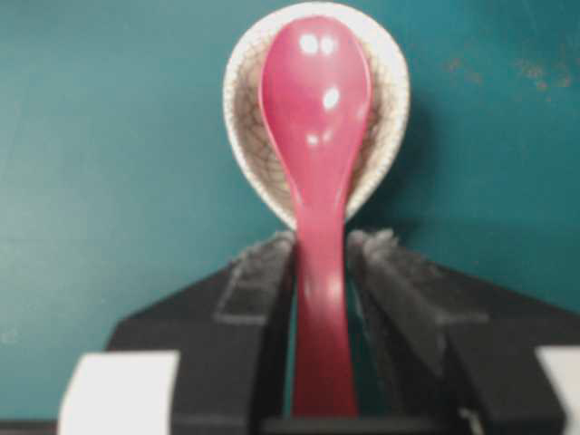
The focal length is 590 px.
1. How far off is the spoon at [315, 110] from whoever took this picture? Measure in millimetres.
195 mm
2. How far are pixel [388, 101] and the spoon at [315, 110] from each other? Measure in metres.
0.024 m
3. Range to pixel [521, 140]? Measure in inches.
8.6 in
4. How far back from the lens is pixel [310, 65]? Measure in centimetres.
19.8 cm
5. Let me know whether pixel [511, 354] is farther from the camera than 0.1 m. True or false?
false
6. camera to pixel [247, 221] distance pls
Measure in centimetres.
20.3 cm
